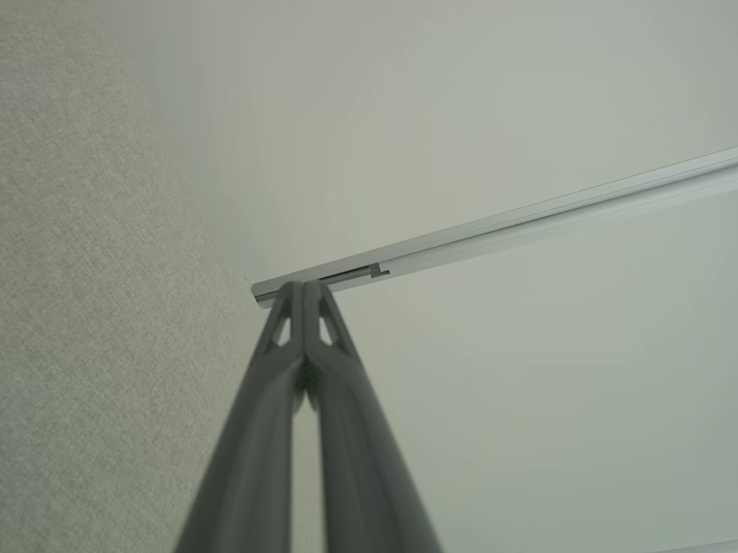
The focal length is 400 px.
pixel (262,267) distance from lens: 722 millimetres.
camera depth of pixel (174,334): 264 millimetres.
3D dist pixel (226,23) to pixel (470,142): 404 millimetres.
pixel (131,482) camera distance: 196 millimetres.
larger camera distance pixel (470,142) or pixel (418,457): Pixel (418,457).
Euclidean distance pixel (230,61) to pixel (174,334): 481 millimetres.
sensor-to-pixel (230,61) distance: 570 millimetres.
